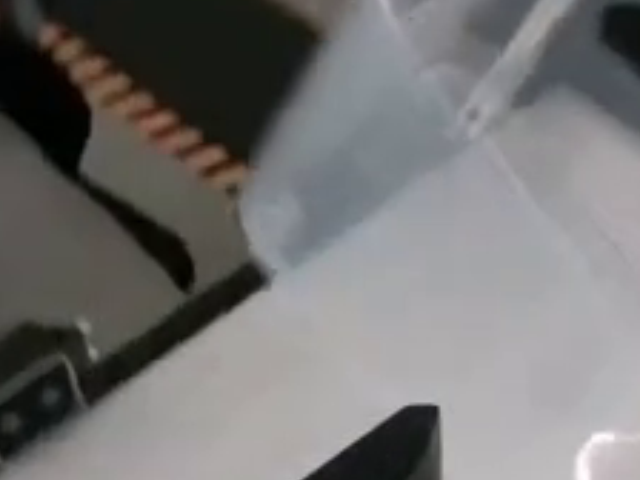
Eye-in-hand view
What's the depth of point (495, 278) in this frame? Approximately 21.3 in.
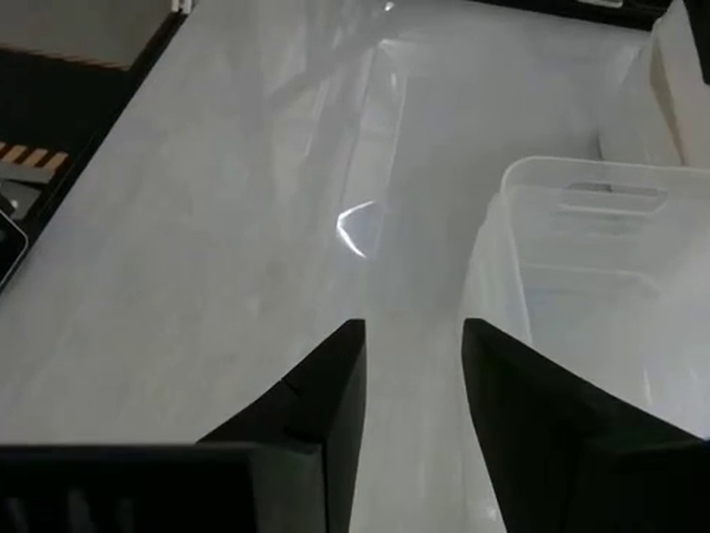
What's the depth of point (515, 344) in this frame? Approximately 3.5 in.
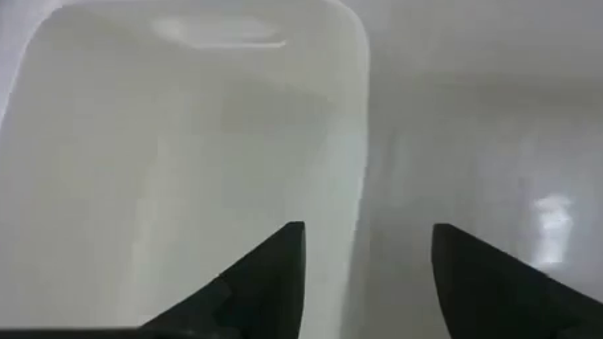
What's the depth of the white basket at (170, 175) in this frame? Approximately 9.3 in.
